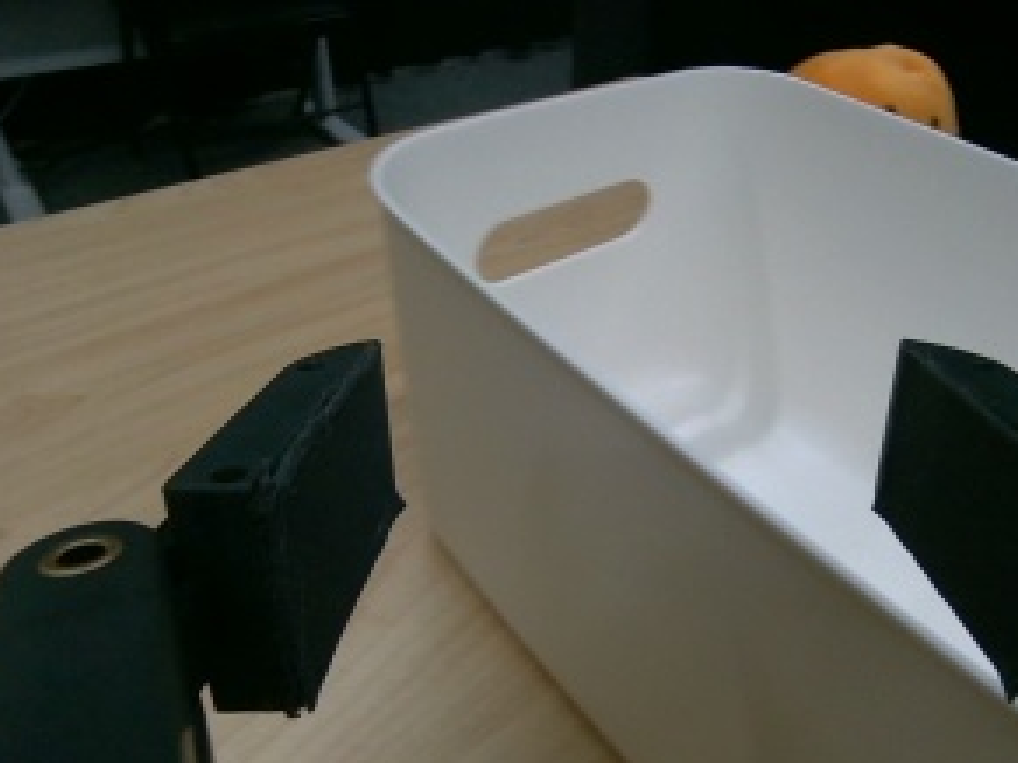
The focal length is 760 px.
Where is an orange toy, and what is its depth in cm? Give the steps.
Location: (886, 75)
Endpoints: (825, 52), (953, 100)
Apparent size = sqrt((953 - 825)^2 + (100 - 52)^2) = 137 px
True size: about 6.6 cm
Distance from the camera = focal length * true size / apparent size = 760 * 6.6 / 137 = 36.6 cm
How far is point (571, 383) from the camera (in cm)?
15.9
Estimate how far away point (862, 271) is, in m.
0.294
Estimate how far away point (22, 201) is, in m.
1.583
